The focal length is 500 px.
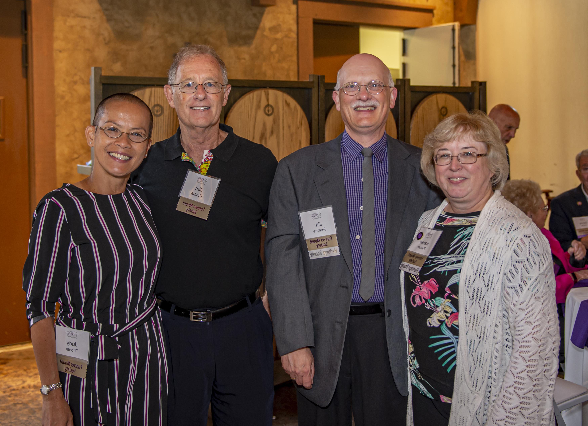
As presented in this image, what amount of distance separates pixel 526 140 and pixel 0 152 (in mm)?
5527

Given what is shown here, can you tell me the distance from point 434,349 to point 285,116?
1995 mm

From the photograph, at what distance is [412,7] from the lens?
252 inches

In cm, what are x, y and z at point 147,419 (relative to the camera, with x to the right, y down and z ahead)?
(-50, 70, 171)

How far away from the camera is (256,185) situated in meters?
2.04

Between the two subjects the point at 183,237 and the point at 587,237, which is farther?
the point at 587,237

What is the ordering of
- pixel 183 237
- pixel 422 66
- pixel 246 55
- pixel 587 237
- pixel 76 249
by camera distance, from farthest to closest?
pixel 422 66
pixel 246 55
pixel 587 237
pixel 183 237
pixel 76 249

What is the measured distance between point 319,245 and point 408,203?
0.39 meters

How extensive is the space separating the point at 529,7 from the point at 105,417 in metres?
6.10

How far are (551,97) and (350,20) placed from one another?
2.42 metres

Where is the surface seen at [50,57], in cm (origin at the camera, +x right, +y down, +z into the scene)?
(-217, -138, 446)

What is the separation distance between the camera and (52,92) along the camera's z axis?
14.7ft

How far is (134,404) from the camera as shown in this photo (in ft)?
5.51

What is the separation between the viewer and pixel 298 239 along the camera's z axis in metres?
1.89

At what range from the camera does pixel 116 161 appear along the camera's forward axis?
1.76 meters

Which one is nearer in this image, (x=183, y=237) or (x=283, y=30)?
(x=183, y=237)

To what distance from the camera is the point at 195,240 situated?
1.92 m

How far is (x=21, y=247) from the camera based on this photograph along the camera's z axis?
14.9 ft

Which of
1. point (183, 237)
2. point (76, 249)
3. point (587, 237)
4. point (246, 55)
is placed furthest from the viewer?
point (246, 55)

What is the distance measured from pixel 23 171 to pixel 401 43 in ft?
15.4

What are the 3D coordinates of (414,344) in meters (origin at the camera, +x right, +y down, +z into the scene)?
(0.42, 0.45, 1.73)

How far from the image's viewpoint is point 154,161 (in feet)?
6.77

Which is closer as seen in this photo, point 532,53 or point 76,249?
point 76,249
